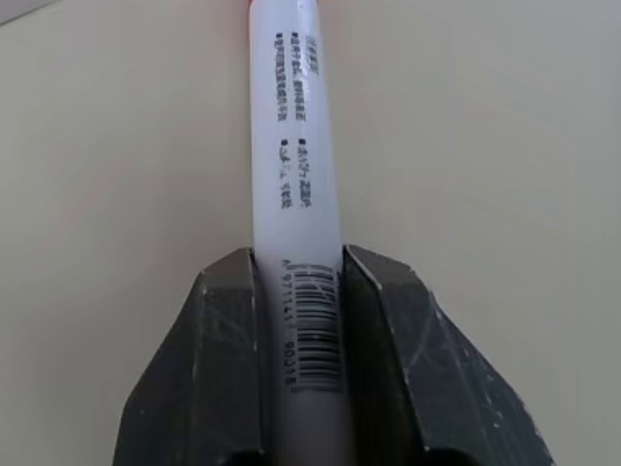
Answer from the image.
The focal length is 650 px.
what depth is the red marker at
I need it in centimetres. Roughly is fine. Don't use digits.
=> ten centimetres
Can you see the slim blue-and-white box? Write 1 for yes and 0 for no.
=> 0
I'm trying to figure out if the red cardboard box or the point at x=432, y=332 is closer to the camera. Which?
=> red cardboard box not found
